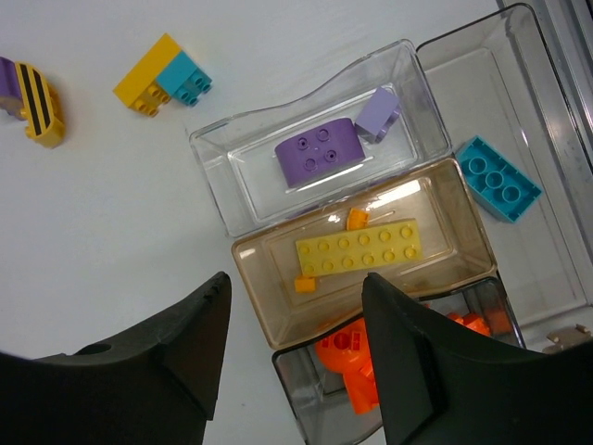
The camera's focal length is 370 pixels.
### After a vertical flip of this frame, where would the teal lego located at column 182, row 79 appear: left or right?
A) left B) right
A

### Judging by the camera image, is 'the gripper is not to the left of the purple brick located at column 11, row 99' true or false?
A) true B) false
A

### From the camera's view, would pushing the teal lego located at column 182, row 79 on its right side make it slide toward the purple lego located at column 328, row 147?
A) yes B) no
B

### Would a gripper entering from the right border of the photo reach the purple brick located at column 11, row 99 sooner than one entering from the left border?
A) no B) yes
A

